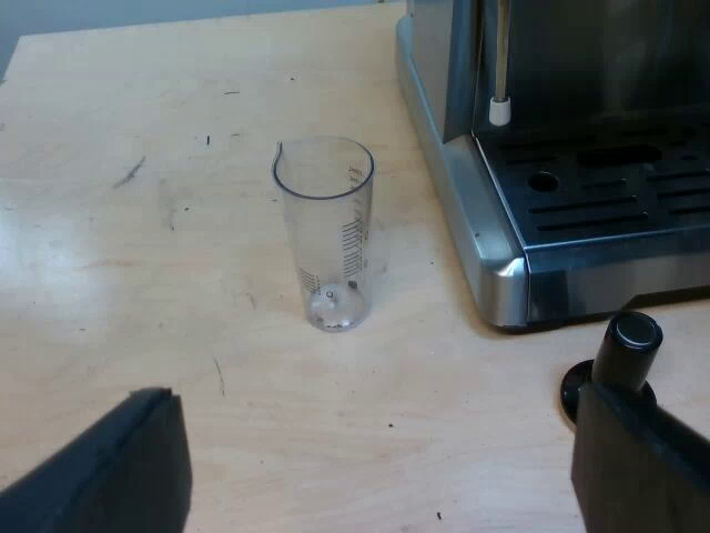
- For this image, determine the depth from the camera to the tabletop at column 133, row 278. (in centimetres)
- 44.4 centimetres.
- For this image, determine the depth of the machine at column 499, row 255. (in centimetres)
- 37.6 centimetres.
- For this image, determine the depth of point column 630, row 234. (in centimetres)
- 38.1 centimetres.
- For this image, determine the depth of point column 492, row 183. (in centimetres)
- 41.4 centimetres.
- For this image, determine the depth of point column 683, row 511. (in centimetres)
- 8.5 centimetres.
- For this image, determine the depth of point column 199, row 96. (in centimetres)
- 58.6 centimetres.
